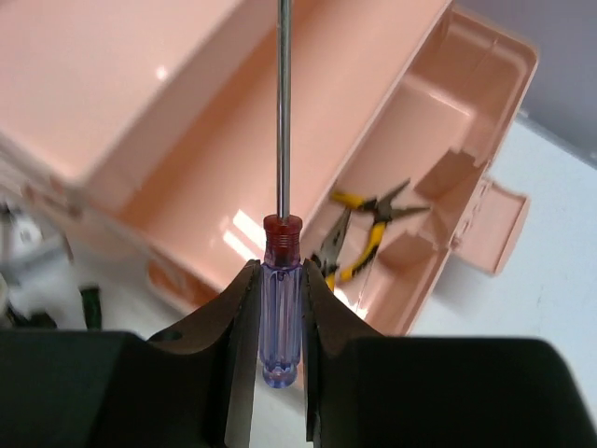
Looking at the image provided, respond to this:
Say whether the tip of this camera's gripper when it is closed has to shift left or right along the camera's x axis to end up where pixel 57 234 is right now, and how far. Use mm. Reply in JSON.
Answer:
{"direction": "left", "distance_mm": 164}

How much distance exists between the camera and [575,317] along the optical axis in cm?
41.8

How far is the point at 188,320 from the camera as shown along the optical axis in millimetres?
87

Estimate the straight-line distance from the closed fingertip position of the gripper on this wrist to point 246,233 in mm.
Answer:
141

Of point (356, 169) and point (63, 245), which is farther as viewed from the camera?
point (356, 169)

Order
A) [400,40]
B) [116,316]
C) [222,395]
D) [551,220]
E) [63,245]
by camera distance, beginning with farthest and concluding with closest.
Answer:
[551,220]
[116,316]
[400,40]
[63,245]
[222,395]

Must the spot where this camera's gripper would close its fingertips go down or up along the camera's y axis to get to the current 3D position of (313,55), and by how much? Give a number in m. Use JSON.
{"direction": "up", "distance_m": 0.177}

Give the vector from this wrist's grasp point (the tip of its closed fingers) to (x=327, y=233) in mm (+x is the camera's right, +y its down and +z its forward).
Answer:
(40, -12, 276)

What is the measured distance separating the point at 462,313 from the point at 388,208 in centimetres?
14.5

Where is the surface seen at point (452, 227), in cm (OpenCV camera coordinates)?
(14.4, -0.2, 34.0)

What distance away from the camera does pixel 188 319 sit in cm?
8.8

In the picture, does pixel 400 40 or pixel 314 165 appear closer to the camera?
pixel 314 165

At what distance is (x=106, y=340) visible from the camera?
0.034 meters

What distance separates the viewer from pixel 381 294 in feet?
1.348

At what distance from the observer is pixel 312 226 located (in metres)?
0.428

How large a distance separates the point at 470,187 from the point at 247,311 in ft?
1.055

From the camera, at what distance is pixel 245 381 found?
0.087m

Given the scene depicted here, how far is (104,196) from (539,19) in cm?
48.3

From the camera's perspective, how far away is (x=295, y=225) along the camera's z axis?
0.138 meters

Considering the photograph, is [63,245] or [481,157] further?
[481,157]

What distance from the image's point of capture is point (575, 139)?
492 millimetres

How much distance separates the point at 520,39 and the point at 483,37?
0.127 feet

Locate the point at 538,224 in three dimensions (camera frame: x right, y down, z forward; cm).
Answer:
(29.9, -0.6, 45.1)

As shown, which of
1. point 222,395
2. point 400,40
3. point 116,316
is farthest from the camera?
point 116,316

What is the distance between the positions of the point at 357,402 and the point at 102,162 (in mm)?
206

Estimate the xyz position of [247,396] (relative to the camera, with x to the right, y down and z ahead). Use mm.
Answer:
(-13, 42, 93)
